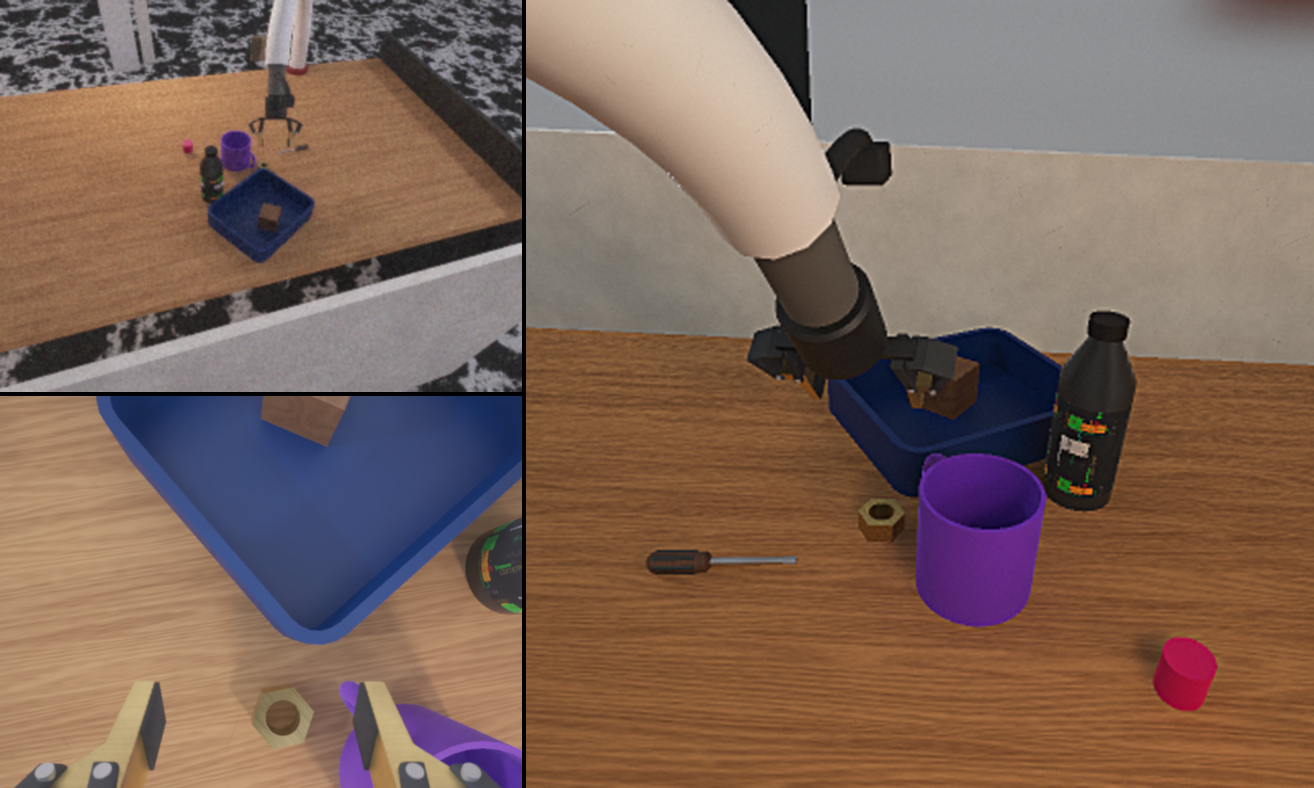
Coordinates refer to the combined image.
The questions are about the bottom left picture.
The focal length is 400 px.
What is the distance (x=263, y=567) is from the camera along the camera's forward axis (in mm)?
253

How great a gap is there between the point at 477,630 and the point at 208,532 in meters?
0.186

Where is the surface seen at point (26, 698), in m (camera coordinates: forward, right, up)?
(0.242, -0.141, -0.064)

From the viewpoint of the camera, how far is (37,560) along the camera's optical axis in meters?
0.249

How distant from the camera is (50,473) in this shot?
0.833ft

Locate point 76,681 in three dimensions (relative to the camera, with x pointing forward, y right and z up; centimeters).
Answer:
(24.4, -11.2, -5.4)

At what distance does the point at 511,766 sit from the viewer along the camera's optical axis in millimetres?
199

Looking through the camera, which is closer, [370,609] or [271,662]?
[370,609]

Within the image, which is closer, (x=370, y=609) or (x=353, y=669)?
(x=370, y=609)

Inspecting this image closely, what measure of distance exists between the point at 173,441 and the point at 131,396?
0.035 m

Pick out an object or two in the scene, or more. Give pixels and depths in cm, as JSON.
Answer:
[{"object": "nut", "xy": [289, 732], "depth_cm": 23.7}, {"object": "mug", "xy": [440, 745], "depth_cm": 17.5}, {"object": "tray", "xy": [321, 496], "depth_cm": 25.9}]

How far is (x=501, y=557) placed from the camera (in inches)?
8.92

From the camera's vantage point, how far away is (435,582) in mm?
261

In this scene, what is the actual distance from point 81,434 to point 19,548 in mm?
82

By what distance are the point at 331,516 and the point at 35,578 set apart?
19.0 centimetres

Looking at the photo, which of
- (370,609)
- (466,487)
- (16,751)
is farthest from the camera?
(466,487)

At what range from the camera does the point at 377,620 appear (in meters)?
0.257

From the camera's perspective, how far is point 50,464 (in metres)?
0.254
